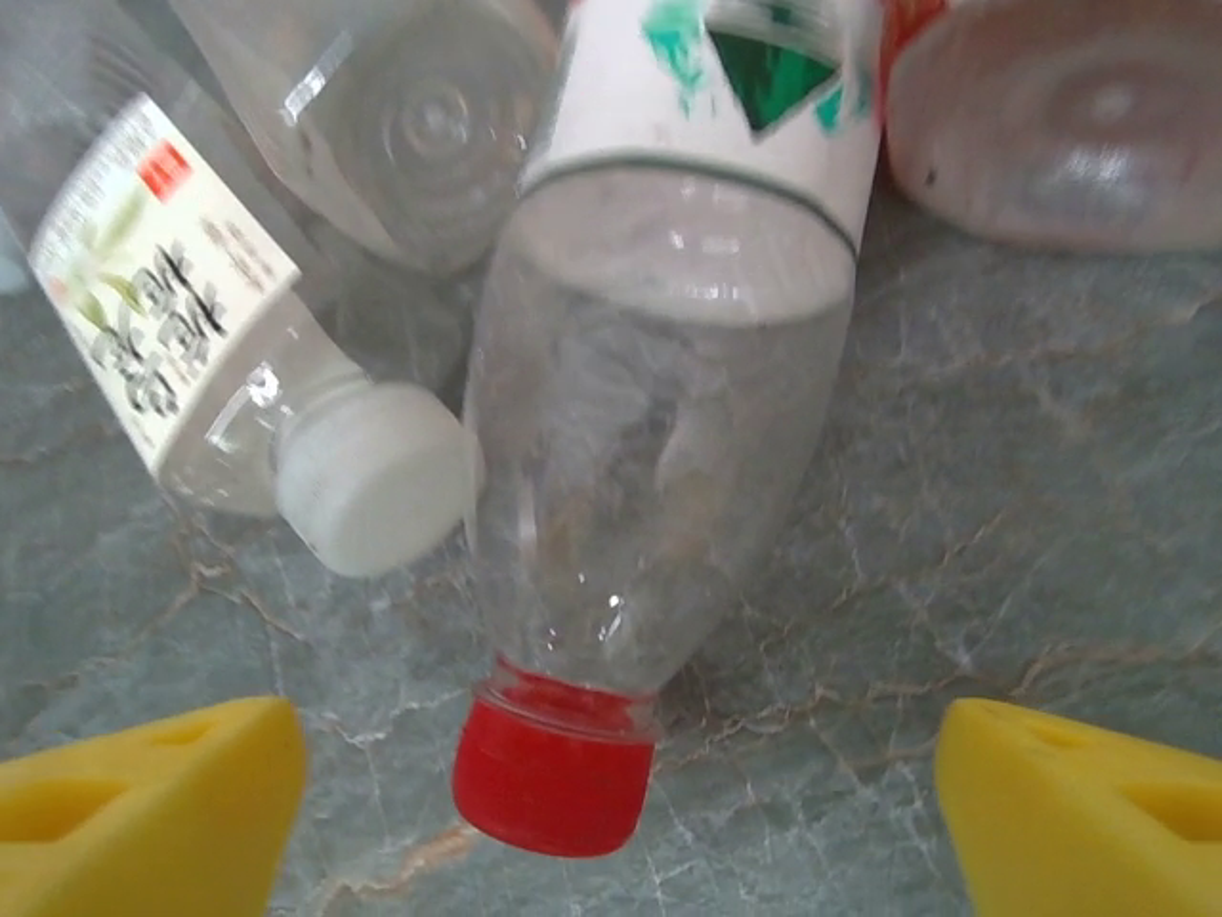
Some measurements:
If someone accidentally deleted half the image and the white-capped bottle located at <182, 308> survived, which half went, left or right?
Right
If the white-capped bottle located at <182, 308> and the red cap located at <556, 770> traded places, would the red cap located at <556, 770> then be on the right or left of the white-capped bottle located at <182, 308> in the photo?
Left
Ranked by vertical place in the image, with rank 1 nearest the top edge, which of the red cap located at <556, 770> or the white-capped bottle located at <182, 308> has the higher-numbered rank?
The red cap
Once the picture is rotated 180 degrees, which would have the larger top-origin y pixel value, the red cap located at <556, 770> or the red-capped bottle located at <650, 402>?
The red-capped bottle
